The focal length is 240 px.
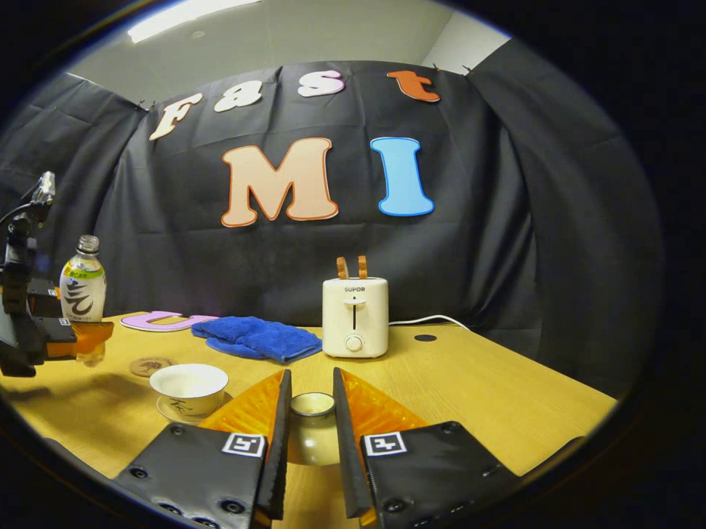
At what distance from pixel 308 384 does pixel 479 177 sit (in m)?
0.796

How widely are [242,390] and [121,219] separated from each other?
1.051 metres

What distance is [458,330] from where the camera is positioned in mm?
600

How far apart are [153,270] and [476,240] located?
1.204 m

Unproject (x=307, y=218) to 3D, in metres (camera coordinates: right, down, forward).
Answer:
(-0.135, -0.160, 0.698)

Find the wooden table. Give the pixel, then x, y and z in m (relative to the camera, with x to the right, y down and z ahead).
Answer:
(476, 389), at (0.192, 0.202, 0.268)

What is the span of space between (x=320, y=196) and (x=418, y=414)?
66.7 centimetres

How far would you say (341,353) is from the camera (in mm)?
434

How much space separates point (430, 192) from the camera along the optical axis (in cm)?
67.7

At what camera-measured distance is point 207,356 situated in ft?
1.265

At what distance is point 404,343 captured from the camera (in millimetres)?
532

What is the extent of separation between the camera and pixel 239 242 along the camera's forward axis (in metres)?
0.711

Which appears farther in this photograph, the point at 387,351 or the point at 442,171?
the point at 442,171

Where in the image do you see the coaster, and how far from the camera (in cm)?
(151,365), 26.8 cm

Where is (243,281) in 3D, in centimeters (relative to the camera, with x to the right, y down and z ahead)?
(-36.9, 6.6, 73.1)

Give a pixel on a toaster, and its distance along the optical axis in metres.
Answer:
(354, 317), 0.430 metres

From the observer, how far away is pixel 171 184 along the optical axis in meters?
0.707

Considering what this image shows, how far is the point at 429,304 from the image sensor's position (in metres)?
0.687

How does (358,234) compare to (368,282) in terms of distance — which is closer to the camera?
(368,282)

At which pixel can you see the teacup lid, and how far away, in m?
[312,433], 0.090 m

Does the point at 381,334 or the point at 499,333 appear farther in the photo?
the point at 499,333
